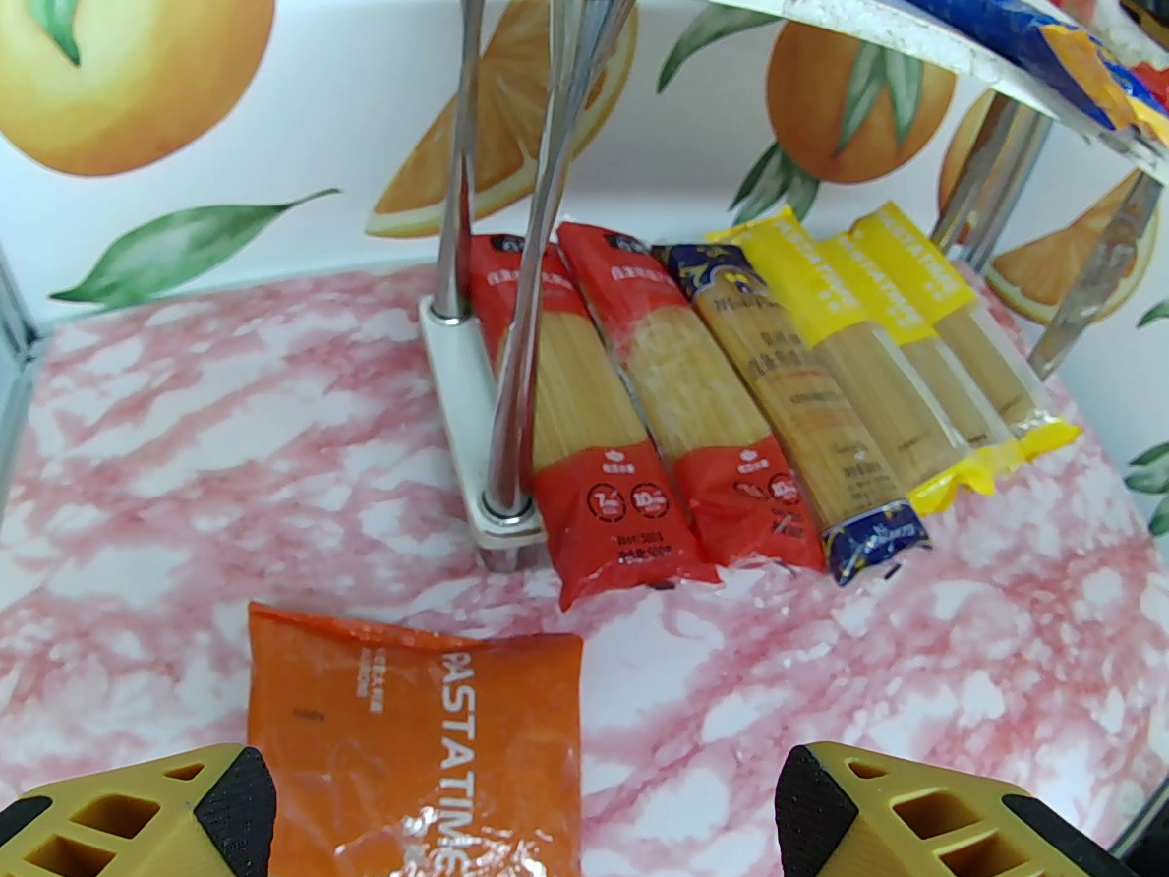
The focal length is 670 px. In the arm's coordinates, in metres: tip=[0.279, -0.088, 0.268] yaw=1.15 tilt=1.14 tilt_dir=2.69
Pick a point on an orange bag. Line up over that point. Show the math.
Orange bag: pixel (413, 739)
Spot straight below the gripper: (464, 859)
Offset right in the picture ≈ -0.024 m
Offset up in the picture ≈ 0.058 m
Picture right, in the arm's axes = (cos(yaw), sin(yaw)) = (cos(1.15), sin(1.15)) = (0.408, 0.913)
Picture up, in the arm's axes = (-sin(yaw), cos(yaw)) = (-0.913, 0.408)
Move = offset right × picture right + offset up × picture up = -0.024 × (0.408, 0.913) + 0.058 × (-0.913, 0.408) = (-0.063, 0.002) m
New position = tip + move = (0.279, -0.088) + (-0.063, 0.002) = (0.216, -0.086) m
Length of the move = √((-0.063)² + 0.002²) = 0.063 m
Lined up already (within 0.02 m)? 0.063 ≥ 0.02, so no
